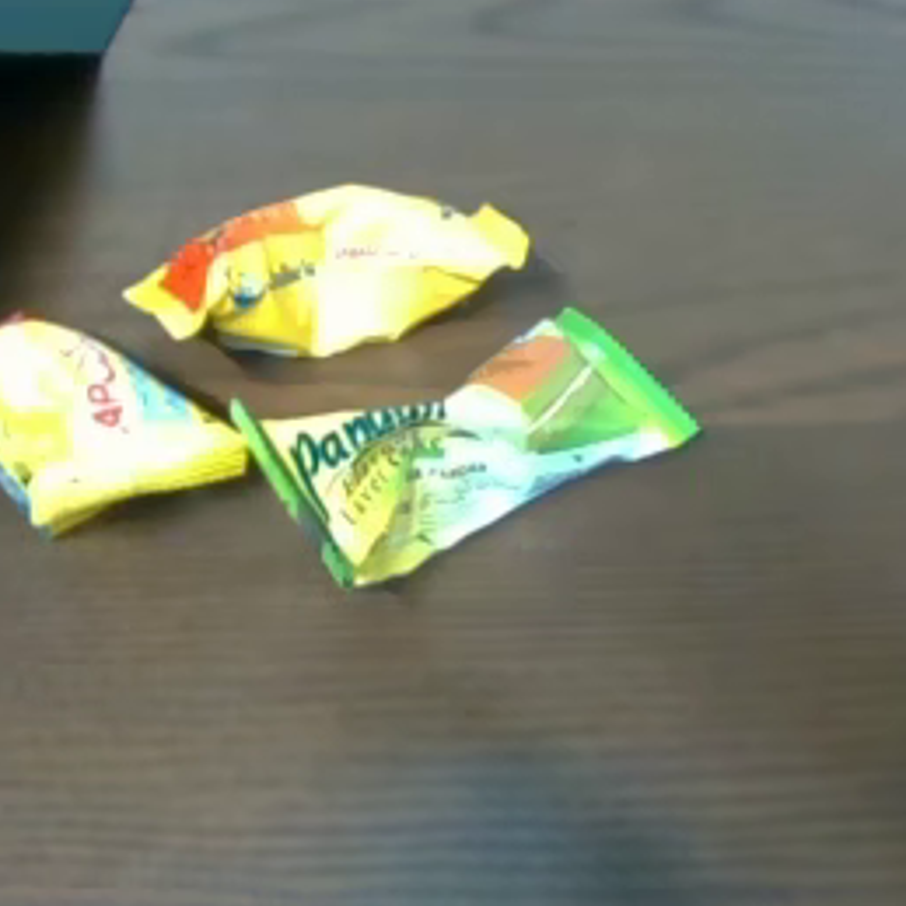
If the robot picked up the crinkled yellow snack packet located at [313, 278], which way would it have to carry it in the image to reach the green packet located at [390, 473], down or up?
down
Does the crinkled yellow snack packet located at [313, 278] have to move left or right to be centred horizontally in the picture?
right
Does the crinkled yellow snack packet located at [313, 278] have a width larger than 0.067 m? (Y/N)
N
